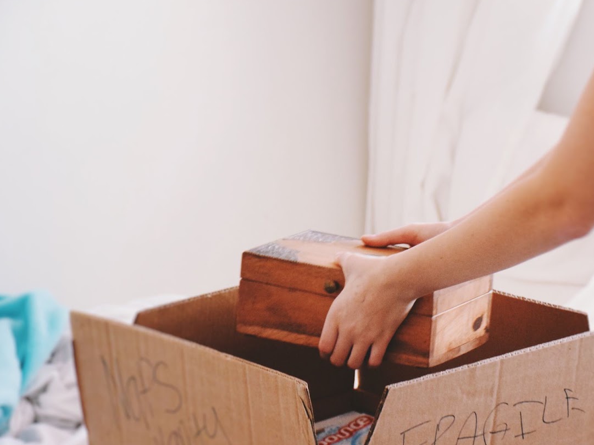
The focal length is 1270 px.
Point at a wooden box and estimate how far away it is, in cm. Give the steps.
Pixel: (316, 281)
Edge pixels: (241, 278), (487, 329)
Apparent size = √((487 - 241)² + (329 - 278)²) = 251 px
Physical size ≈ 25.5 cm
Depth = focal length × physical size / apparent size = 1270 × 25.5 / 251 = 129.0 cm
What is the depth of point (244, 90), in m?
2.794
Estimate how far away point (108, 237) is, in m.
2.602
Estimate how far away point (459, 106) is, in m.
2.689
